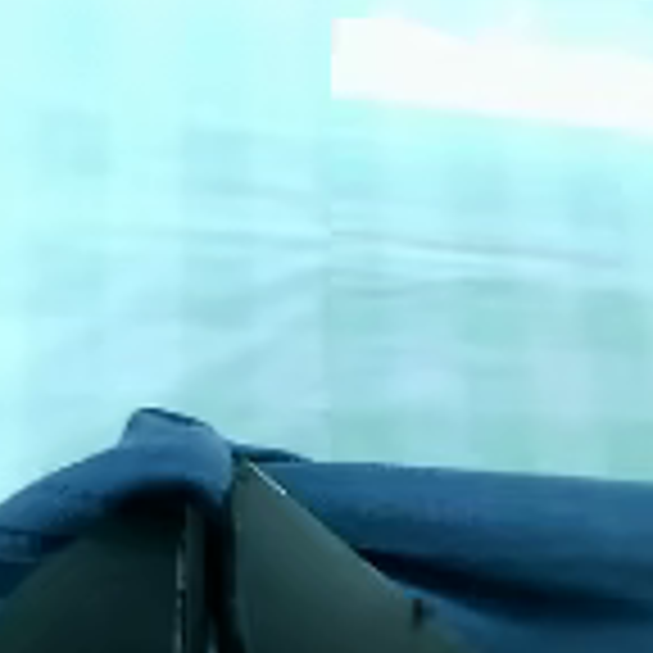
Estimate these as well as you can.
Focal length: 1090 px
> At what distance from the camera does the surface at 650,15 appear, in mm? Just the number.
711
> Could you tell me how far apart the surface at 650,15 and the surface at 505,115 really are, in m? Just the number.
0.139
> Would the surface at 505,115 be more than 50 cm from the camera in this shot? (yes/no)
yes
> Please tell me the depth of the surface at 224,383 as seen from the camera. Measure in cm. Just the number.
53.7
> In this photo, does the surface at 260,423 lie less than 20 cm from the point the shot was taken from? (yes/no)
no
